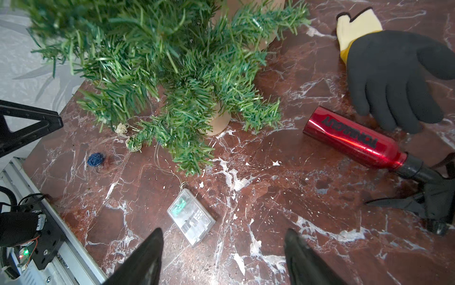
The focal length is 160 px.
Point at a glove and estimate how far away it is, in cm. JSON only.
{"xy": [383, 56], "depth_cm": 25.9}
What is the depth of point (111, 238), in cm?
32.5
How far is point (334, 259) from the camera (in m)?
0.216
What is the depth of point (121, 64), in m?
0.154
